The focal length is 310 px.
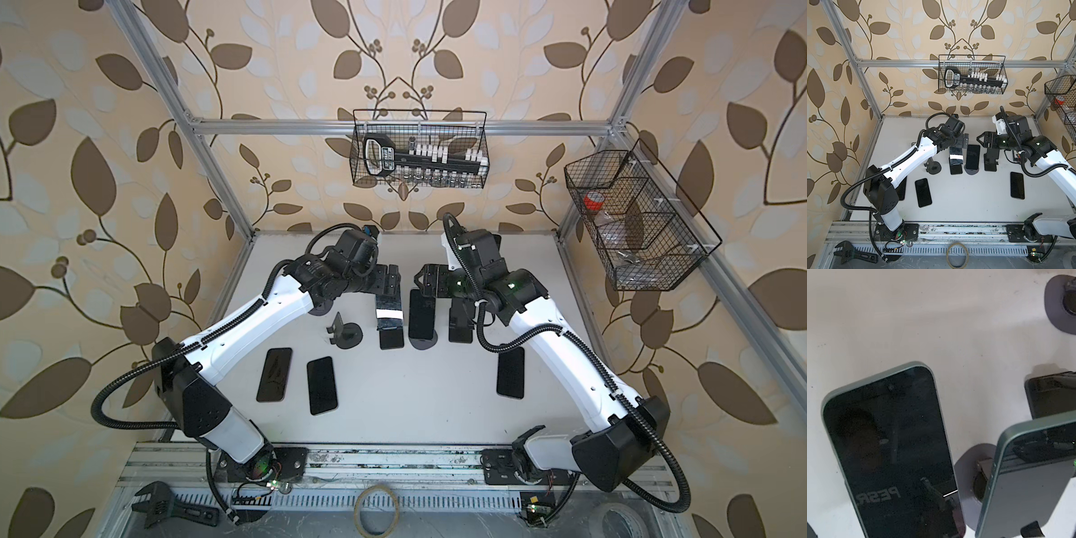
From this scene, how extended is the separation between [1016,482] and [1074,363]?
0.765ft

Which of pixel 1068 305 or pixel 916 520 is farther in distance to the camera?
pixel 1068 305

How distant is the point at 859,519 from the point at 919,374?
0.101 metres

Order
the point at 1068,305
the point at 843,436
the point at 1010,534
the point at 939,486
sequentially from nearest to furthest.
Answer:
the point at 843,436 → the point at 939,486 → the point at 1010,534 → the point at 1068,305

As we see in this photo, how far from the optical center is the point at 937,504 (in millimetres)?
235

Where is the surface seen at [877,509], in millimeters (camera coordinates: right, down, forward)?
(-44, 66, 216)

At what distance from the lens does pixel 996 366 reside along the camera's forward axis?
0.375 meters

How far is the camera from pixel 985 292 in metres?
0.386

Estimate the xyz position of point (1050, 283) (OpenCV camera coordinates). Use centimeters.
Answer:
(14.8, -15.4, 40.8)

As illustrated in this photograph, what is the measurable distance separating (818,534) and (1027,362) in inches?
11.53

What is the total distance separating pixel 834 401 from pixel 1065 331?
0.332 meters

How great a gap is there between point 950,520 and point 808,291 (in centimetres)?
27.4

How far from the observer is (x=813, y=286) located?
0.339 meters

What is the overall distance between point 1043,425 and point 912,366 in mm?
88

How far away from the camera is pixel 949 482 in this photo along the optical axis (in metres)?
0.231

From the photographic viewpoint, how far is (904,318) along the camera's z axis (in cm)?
35.8

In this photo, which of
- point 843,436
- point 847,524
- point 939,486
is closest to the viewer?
point 843,436

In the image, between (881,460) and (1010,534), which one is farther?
(1010,534)

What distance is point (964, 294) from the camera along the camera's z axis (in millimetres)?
379

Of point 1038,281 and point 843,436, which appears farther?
point 1038,281

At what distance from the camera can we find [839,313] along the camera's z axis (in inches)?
13.46

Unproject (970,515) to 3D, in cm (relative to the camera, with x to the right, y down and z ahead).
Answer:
(3.0, 11.0, 34.4)

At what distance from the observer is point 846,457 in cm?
19.1
